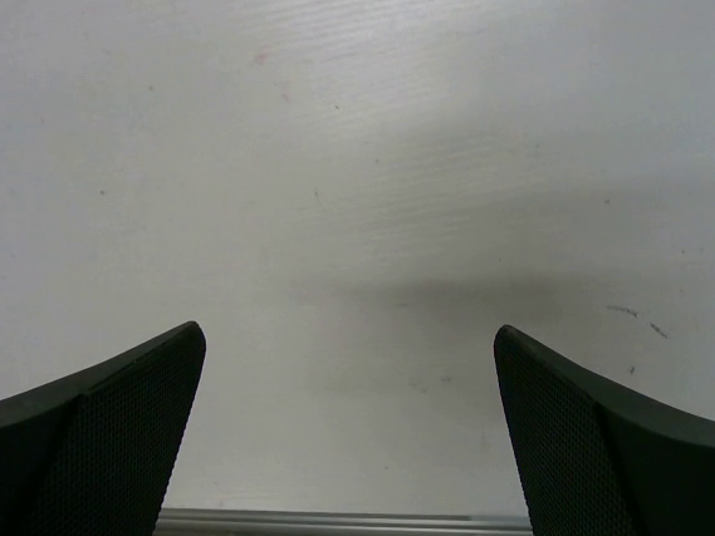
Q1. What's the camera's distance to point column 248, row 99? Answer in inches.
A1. Depth: 10.1 inches.

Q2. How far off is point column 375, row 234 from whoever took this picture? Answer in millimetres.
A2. That's 266 millimetres.

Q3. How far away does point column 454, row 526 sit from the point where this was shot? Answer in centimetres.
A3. Maybe 32.5 centimetres.

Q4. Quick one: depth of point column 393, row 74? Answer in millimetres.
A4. 236 millimetres from the camera.

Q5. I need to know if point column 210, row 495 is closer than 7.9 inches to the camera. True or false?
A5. false

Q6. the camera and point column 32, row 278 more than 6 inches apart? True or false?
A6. true

